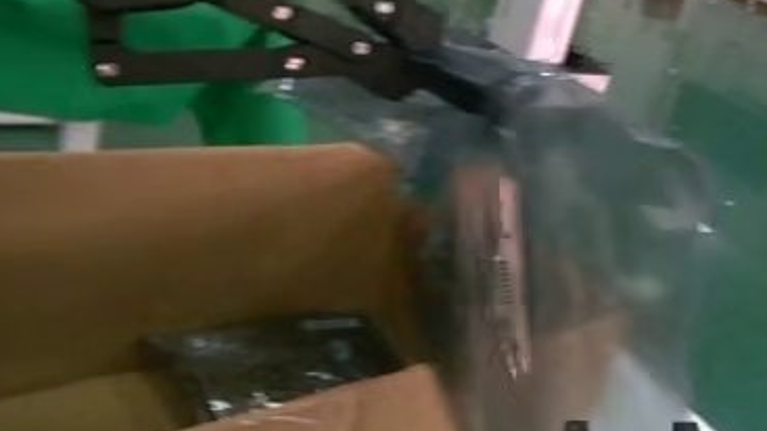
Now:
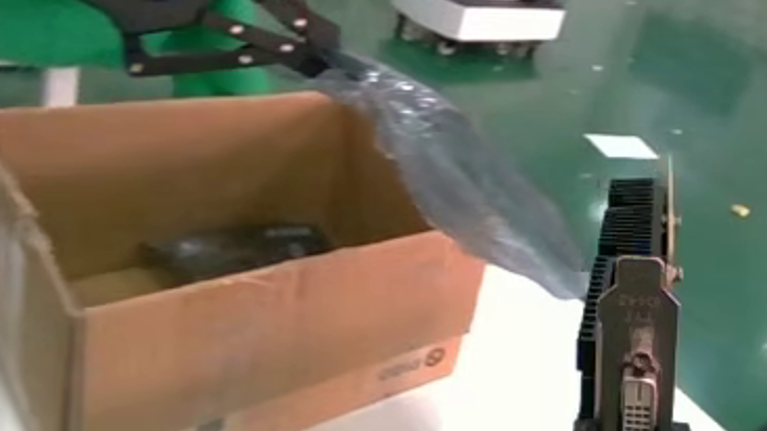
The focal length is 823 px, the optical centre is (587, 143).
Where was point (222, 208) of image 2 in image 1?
[246, 292]
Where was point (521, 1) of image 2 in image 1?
[565, 65]
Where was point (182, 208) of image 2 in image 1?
[194, 291]
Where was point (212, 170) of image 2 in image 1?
[235, 242]
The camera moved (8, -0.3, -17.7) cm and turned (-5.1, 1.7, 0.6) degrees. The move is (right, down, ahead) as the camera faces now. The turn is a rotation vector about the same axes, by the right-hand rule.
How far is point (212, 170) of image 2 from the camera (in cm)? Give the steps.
Same point in image 1: (235, 242)
Lens distortion: small
Without the rotation = (235, 242) rotated by (5.1, -1.7, -0.6) degrees = (209, 173)
Shift in x = 209 - 212 = -3 px, too small to triangulate
Depth ≈ 72.9 cm
